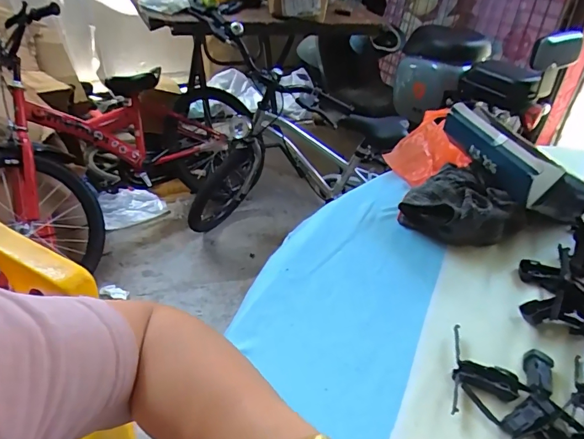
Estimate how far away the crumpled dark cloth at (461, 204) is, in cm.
49.4
